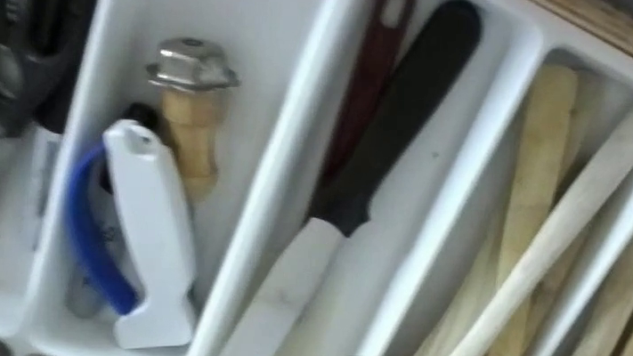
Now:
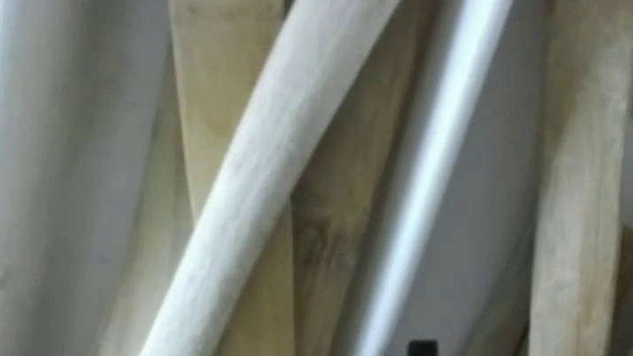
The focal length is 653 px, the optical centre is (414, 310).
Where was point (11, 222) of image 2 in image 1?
[427, 270]
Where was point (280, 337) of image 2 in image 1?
[520, 330]
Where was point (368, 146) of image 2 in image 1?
[568, 255]
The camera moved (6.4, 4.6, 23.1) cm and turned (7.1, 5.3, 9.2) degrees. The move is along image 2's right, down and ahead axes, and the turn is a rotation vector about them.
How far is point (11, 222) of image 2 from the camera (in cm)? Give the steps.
Same point in image 1: (427, 270)
Lens distortion: small
Without the rotation = (427, 270) rotated by (-7.1, -5.3, -9.2) degrees = (367, 354)
Shift in x = 367 − 11 = 356 px
Pixels from centre = 367 − 414 = -47 px
Depth = (focal length × move right − pixels from centre × move ahead) ÷ shift = (653 × 6.4 − (-47) × 23.1) ÷ 356 = (4179.2 − (-1085.7)) ÷ 356 = 5264.9 ÷ 356 = 14.8 cm
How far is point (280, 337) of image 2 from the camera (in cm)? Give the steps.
Same point in image 1: (520, 330)
Lens distortion: small
Without the rotation = (520, 330) rotated by (-7.1, -5.3, -9.2) degrees = (468, 398)
Shift in x = 468 − 280 = 188 px
Pixels from centre = 468 − 414 = 54 px
Depth = (focal length × move right − pixels from centre × move ahead) ÷ shift = (653 × 6.4 − 54 × 23.1) ÷ 188 = (4179.2 − 1247.4) ÷ 188 = 2931.8 ÷ 188 = 15.6 cm
